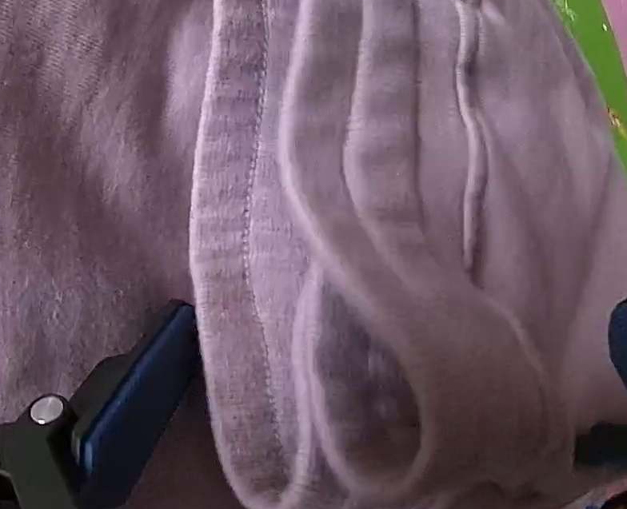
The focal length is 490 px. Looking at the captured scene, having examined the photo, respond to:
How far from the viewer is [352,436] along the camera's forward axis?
0.098 metres

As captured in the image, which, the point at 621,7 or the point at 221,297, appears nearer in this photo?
the point at 221,297

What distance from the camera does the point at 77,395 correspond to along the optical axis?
82 mm

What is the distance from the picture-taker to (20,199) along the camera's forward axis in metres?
0.091

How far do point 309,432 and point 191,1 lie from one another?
0.110 m

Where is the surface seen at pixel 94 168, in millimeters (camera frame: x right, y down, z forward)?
(-50, -17, 104)

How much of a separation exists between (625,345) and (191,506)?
0.359ft

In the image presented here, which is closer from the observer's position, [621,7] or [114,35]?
[114,35]

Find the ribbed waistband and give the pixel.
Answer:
(346,154)

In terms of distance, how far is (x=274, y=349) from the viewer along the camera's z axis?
0.354ft

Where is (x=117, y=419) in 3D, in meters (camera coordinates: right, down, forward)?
(-0.035, 0.030, 0.079)

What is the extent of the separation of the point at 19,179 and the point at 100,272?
0.088ft

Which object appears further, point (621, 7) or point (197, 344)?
point (621, 7)

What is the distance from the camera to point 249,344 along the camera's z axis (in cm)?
10.8

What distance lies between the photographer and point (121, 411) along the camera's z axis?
0.264 feet

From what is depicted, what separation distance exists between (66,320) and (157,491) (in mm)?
43

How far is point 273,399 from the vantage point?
0.344ft

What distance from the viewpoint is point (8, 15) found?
0.287 feet
